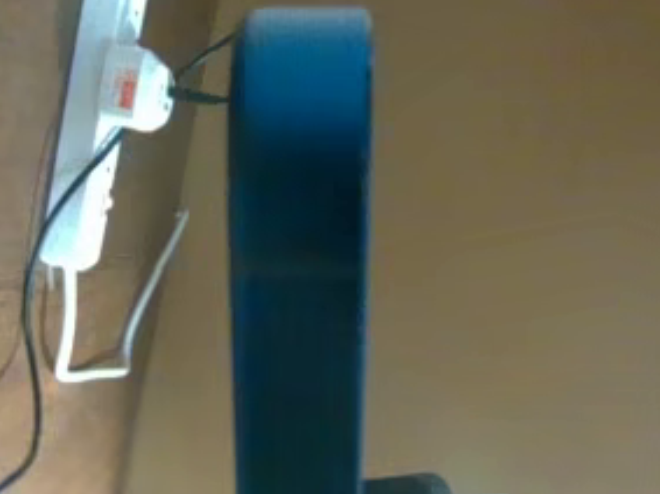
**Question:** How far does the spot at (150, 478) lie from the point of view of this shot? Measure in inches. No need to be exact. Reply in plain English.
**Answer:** 36 in or so.

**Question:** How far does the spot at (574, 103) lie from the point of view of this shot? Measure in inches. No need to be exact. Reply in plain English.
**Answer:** 35 in or so.

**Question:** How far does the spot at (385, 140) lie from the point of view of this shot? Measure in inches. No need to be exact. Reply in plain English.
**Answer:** 35 in or so.

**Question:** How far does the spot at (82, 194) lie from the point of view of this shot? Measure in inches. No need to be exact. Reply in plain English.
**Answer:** 20 in or so.

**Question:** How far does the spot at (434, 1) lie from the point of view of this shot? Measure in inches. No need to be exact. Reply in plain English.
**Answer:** 35 in or so.

